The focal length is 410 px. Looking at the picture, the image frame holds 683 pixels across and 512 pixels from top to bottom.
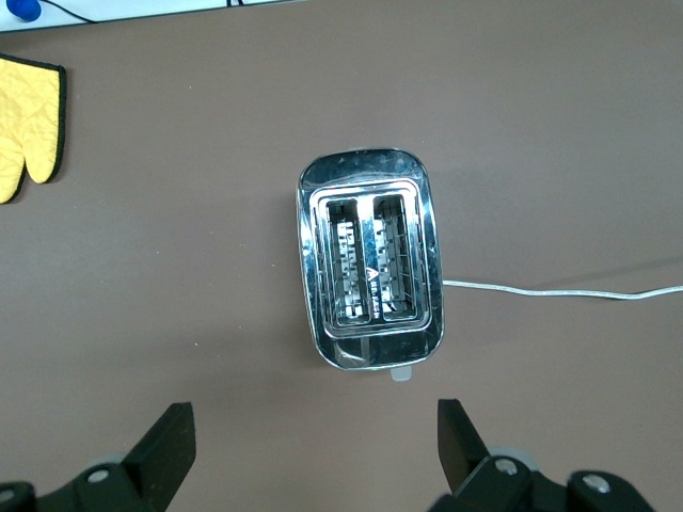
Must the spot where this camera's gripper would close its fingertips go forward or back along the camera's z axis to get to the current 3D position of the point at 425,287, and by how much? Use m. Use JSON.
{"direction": "forward", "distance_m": 0.304}

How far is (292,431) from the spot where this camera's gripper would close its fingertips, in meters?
0.53

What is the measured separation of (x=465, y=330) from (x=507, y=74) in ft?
1.33

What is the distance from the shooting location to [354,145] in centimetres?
64.2

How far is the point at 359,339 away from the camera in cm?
46.3

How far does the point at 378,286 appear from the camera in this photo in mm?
462

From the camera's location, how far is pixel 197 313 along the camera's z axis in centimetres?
64.5

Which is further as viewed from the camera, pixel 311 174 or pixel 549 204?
pixel 549 204

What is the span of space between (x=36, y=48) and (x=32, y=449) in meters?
0.63

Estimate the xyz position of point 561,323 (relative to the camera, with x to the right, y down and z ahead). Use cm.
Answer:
(34.0, 10.3, 64.1)

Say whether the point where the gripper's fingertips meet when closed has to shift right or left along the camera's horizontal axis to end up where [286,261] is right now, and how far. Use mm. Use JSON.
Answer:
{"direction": "left", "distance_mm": 79}

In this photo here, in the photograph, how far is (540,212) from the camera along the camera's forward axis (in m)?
0.64

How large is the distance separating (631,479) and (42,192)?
1.03 meters

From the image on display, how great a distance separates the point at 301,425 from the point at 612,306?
0.52 meters

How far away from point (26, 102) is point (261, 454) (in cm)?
65.7

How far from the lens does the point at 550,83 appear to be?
639 mm

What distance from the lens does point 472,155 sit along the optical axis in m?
0.64

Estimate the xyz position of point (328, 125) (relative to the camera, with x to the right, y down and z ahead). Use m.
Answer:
(-0.025, -0.206, 0.642)

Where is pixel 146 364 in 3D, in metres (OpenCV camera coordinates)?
(-0.310, 0.168, 0.646)

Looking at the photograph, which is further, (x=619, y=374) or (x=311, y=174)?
(x=619, y=374)

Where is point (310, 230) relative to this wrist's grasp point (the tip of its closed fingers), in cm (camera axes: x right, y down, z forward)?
(-2.7, -9.0, 29.7)

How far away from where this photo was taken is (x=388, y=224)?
1.754 ft

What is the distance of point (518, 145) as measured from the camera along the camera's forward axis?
2.099 feet

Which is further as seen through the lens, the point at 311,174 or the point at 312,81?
the point at 312,81

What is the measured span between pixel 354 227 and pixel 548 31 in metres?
0.45
